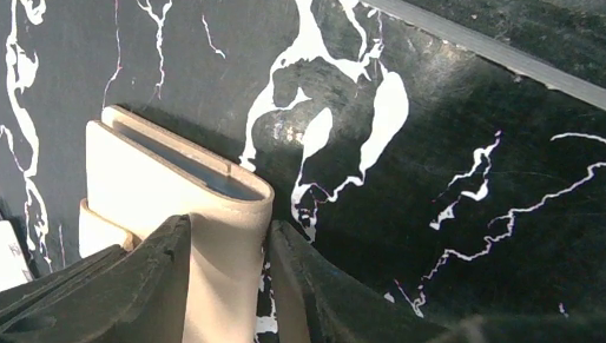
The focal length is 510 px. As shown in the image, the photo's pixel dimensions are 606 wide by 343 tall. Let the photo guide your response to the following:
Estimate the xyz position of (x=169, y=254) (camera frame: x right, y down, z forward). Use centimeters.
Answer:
(-3.0, 1.8, 11.0)

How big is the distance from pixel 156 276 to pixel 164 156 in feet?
0.224

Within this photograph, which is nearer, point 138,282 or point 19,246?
point 138,282

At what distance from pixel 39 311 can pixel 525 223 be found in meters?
0.097

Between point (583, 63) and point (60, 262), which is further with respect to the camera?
point (60, 262)

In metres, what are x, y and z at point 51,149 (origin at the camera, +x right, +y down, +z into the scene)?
(-0.109, -0.010, 0.209)

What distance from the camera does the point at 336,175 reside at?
136mm

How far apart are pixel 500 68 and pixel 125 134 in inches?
4.56

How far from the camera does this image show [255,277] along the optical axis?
152 millimetres

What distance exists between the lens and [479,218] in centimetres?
11.9

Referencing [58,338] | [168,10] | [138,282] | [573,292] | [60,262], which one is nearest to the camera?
[58,338]

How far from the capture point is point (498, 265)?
0.396 feet

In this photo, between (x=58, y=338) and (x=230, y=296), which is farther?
(x=230, y=296)

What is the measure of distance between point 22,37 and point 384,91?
0.155 metres

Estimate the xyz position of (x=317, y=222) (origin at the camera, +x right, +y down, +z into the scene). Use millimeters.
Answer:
(4, 14, 144)

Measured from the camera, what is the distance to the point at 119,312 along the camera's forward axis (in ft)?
0.252

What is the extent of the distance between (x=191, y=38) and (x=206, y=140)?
31 mm

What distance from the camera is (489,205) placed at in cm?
11.7

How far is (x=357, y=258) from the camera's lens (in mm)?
140

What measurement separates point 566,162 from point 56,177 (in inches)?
7.59

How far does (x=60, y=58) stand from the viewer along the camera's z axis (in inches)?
7.26

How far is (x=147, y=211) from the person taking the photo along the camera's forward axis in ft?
0.520

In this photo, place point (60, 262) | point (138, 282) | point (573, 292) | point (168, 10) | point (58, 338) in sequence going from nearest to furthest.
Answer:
1. point (58, 338)
2. point (138, 282)
3. point (573, 292)
4. point (168, 10)
5. point (60, 262)
